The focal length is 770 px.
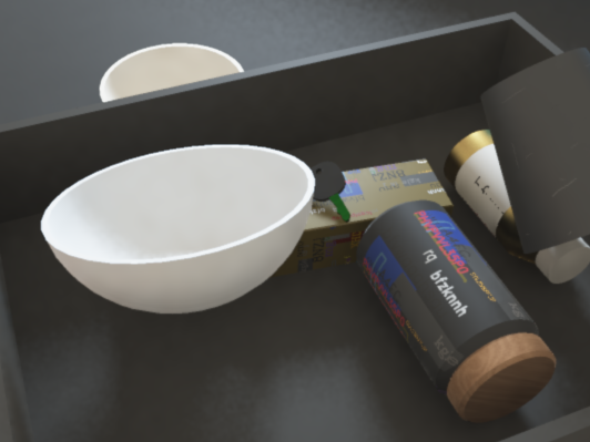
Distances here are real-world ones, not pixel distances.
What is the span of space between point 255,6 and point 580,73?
1.307 feet

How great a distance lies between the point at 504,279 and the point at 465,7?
34.4cm

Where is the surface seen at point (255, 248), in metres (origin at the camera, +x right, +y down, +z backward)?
(-0.018, 0.012, -0.343)

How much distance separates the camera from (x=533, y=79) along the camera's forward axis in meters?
0.391

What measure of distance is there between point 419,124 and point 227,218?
208mm

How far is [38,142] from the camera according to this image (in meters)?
0.473

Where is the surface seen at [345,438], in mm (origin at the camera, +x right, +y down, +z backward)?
(26, 112, -399)

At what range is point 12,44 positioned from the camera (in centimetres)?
66.7

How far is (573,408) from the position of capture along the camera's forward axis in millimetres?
415

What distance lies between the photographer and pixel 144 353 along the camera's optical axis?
43.3 centimetres

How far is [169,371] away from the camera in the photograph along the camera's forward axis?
16.74 inches

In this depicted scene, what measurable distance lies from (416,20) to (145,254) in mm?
393

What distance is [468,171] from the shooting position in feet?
1.631

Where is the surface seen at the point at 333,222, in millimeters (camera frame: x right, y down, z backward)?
(23, 1, -458)

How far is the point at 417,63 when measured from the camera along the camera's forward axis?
21.84 inches

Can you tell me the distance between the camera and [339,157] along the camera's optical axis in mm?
558

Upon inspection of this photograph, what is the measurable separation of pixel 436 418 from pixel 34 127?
290 millimetres

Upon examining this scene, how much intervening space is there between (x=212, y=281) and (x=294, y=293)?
0.131m
